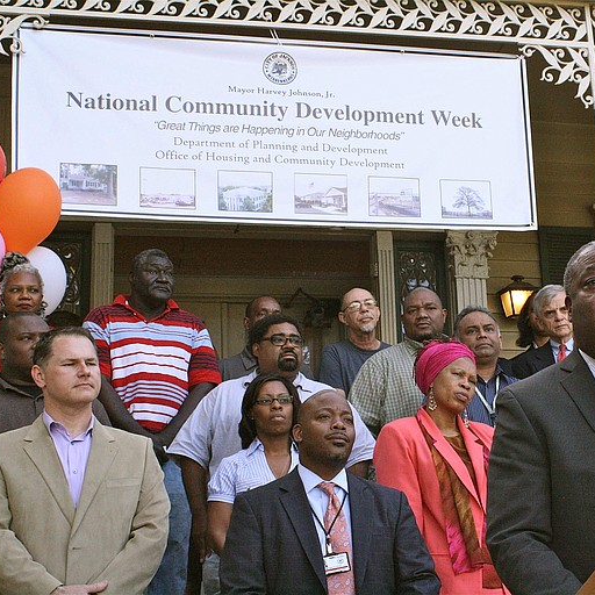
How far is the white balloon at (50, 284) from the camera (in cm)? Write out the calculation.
Edge pixels: (36, 246), (56, 309)
True size ≈ 38.5 cm
Size in pixels = √((56 − 36)² + (309 − 246)²) = 66 px
Focal length ≈ 1100 px
Depth = focal length × true size ÷ size in pixels = 1100 × 38.5 ÷ 66 = 641.7 cm
